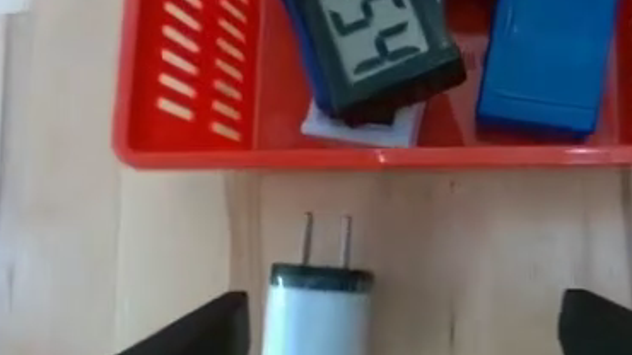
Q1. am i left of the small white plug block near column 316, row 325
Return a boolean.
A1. False

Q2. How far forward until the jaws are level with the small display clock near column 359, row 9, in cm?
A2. 5.6 cm.

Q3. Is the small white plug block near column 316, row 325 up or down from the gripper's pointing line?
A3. Down.

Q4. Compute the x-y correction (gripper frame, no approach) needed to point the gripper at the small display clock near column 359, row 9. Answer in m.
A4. 0.010 m to the left and 0.057 m up.

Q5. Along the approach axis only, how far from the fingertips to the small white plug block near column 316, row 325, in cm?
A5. 3.6 cm.

